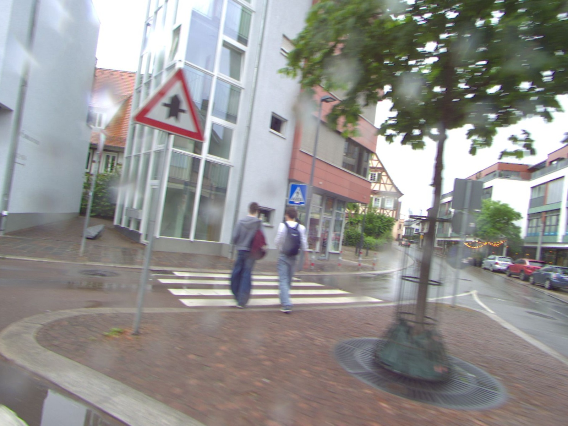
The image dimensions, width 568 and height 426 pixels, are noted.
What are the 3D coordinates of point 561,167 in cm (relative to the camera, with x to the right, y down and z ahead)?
(2569, -405, 3183)

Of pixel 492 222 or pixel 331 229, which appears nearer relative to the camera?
pixel 331 229

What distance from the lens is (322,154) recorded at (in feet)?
53.2

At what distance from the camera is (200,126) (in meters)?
4.24

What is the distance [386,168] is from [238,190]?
3261cm

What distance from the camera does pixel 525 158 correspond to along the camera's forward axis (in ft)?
15.5

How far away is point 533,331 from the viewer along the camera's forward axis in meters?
7.05

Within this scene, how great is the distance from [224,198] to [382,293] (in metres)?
7.17

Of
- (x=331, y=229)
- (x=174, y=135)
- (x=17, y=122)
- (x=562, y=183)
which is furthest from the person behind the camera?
(x=562, y=183)

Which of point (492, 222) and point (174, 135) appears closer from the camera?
point (174, 135)

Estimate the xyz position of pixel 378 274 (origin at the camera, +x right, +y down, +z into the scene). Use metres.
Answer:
(4.20, 2.66, 15.44)

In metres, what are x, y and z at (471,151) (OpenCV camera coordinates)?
(3.21, -1.01, 5.93)

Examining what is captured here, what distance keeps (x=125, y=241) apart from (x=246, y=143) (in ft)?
18.5

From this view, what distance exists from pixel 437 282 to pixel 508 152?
83.9 inches

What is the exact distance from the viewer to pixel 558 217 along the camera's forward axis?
31.1 meters

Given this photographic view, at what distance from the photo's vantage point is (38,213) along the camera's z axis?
13.0 metres

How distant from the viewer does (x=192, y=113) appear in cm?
418

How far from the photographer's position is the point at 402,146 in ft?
18.1

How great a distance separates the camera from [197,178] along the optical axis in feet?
48.4

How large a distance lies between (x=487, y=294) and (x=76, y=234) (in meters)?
15.3

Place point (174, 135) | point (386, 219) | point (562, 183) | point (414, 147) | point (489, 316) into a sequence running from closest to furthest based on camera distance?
point (174, 135) → point (414, 147) → point (489, 316) → point (562, 183) → point (386, 219)

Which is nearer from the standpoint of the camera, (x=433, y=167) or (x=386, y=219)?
(x=433, y=167)

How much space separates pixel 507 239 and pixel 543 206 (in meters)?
4.76
